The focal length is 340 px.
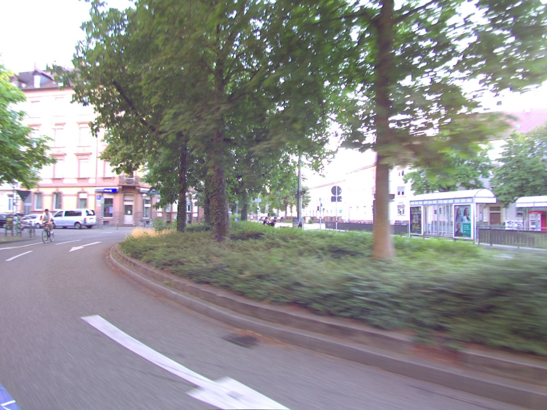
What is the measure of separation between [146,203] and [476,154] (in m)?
40.6

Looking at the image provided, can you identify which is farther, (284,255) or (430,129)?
(284,255)

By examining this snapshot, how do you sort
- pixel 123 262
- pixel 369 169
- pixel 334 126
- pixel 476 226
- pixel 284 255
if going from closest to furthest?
pixel 284 255 < pixel 334 126 < pixel 123 262 < pixel 476 226 < pixel 369 169

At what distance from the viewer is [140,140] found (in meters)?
12.4

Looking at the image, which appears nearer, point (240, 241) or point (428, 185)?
point (240, 241)

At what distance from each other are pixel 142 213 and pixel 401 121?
36965 millimetres

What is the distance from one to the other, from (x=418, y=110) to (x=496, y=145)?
208cm

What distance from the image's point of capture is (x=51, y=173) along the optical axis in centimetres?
3860

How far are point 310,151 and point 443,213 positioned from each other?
15259 millimetres

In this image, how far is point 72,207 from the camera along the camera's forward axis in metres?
38.0

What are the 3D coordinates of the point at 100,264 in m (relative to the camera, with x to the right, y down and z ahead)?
(-5.43, 1.82, 10.33)

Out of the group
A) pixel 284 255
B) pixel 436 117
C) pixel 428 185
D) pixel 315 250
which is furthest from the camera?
pixel 428 185

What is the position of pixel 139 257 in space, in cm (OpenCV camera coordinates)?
(-370, 141, 921)

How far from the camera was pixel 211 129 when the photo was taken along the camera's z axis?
23.5 feet

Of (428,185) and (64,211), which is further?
(428,185)

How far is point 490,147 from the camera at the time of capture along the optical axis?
22.0 ft

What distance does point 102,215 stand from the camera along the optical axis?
1475 inches

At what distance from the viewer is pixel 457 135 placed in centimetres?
613

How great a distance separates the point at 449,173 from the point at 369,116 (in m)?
1.85

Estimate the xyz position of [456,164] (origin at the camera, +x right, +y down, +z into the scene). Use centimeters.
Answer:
(312, -68, 606)

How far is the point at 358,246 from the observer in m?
8.49

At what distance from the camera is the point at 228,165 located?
25.6 ft

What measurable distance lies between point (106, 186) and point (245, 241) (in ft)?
101
